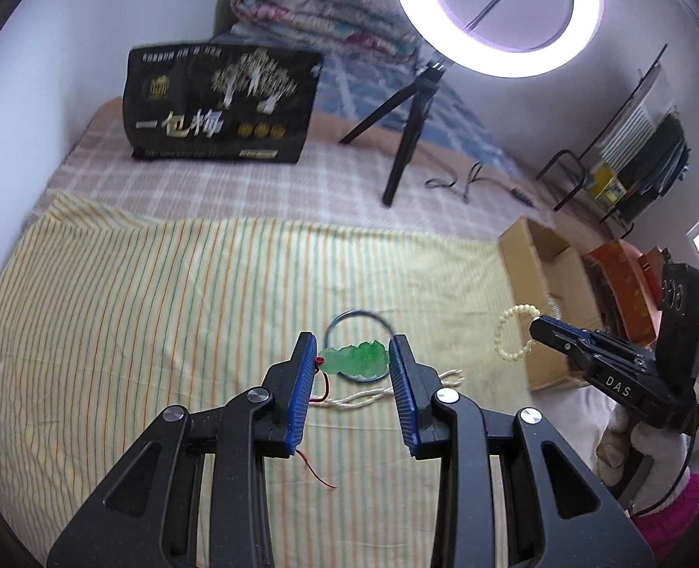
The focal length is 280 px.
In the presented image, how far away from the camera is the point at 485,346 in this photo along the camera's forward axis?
300mm

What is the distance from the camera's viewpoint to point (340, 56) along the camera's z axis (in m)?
0.737

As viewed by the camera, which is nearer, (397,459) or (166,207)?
(397,459)

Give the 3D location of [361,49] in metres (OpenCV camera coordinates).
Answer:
(0.043, -0.839, 0.759)

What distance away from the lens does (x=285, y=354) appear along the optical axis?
0.742 feet

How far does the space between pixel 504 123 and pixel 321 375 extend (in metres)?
2.043

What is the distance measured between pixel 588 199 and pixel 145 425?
3.093 m

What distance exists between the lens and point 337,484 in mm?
186

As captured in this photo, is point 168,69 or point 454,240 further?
point 454,240

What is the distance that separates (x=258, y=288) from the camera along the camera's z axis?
24.5 cm

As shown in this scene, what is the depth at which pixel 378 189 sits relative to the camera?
0.378 m

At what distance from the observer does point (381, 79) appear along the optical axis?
711 millimetres

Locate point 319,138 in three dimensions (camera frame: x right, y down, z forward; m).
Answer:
(-0.047, -0.222, 0.394)

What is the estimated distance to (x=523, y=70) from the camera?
0.228 m

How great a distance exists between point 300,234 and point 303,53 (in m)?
0.209

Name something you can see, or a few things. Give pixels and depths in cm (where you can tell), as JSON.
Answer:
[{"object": "green jade pendant", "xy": [355, 360], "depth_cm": 11.9}, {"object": "bracelet", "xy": [515, 332]}]

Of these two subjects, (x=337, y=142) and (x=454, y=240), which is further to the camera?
(x=337, y=142)

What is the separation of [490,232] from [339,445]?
39.3 cm
